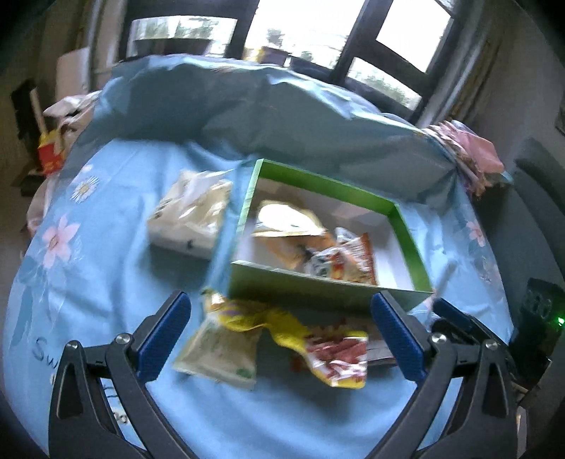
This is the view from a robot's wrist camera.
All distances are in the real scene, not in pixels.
what is distance between point (422,224) and point (103,283)

Somewhere around 654 mm.

Estimate the distance from the camera to point (306,152).

Close to 510 mm.

In three-dimensional space, how far apart are point (219,409) and point (306,152)?

527 mm or so.

